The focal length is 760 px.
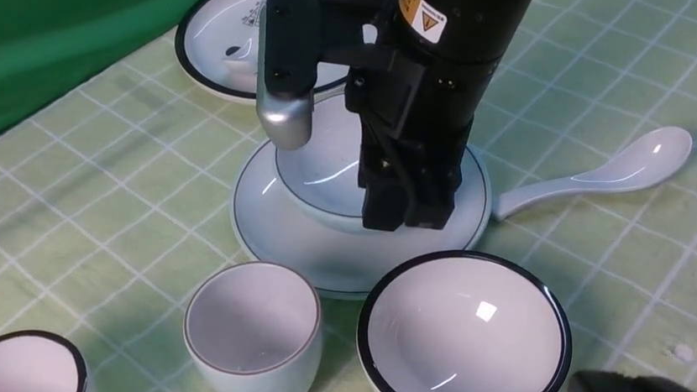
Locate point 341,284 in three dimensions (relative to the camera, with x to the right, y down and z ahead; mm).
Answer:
(-5, 56, 478)

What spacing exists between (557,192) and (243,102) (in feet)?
0.846

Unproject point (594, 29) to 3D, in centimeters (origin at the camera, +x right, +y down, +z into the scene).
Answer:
(21.0, -14.2, 65.8)

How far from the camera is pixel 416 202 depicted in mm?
401

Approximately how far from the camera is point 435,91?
367mm

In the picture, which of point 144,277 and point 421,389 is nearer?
point 421,389

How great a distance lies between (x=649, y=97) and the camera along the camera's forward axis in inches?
23.45

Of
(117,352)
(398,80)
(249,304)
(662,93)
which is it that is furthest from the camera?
(662,93)

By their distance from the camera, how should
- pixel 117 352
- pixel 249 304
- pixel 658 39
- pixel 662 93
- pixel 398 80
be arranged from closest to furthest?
pixel 398 80
pixel 249 304
pixel 117 352
pixel 662 93
pixel 658 39

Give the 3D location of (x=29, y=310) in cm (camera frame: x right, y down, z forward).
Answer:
(-20.9, 7.5, 49.4)

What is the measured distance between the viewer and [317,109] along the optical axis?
576 mm

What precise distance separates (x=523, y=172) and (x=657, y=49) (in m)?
0.184

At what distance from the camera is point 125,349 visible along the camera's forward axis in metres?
0.468

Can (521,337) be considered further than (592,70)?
No

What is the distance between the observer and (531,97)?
0.605 m

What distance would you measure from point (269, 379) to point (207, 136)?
27.3 centimetres

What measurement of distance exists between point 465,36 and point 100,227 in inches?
12.44

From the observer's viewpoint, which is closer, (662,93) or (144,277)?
(144,277)

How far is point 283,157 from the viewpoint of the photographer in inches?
20.49

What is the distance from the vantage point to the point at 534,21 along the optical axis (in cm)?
67.1

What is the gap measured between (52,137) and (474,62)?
386 millimetres

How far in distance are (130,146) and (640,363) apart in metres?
0.398

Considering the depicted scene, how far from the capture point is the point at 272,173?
1.791 ft
